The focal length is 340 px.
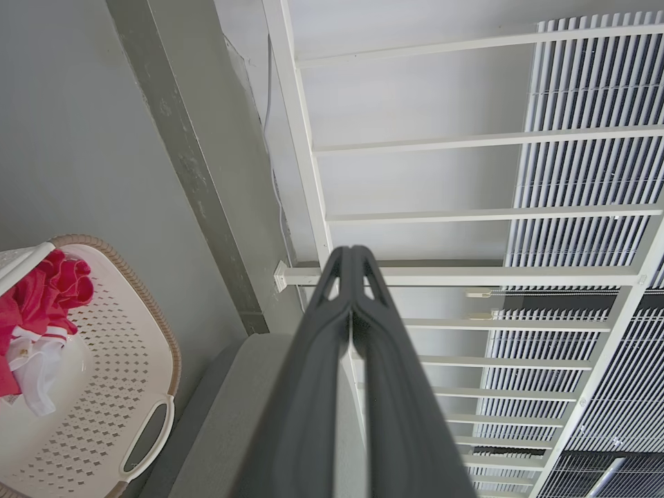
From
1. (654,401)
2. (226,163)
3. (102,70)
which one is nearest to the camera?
(102,70)

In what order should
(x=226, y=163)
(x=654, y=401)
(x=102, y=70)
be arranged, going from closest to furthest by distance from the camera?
(x=102, y=70) < (x=226, y=163) < (x=654, y=401)

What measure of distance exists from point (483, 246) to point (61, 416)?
108.7 centimetres

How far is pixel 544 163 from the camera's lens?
730mm

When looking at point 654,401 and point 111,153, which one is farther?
point 654,401

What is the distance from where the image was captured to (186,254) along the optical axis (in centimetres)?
73.3

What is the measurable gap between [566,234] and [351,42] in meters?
0.737

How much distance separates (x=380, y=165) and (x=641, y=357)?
1.083 m

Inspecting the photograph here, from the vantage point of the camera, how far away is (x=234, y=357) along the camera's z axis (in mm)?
728

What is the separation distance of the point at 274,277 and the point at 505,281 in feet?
2.152

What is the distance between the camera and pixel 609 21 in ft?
1.889

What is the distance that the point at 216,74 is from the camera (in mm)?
722

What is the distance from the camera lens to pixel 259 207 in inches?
36.44

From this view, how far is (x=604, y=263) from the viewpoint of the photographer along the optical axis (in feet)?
2.875

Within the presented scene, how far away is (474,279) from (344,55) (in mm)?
653

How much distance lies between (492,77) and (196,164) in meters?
0.746

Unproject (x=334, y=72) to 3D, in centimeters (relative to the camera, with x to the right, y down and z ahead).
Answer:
(0.7, -47.5, 88.1)

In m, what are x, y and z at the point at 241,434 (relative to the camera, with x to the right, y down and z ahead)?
(-0.153, 0.315, 0.577)

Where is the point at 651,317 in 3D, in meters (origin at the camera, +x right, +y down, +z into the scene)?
(0.981, 0.213, 0.980)

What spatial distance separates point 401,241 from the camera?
113.3 centimetres

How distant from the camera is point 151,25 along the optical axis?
0.537 metres

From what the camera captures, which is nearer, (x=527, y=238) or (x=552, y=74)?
(x=552, y=74)

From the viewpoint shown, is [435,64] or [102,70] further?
[435,64]
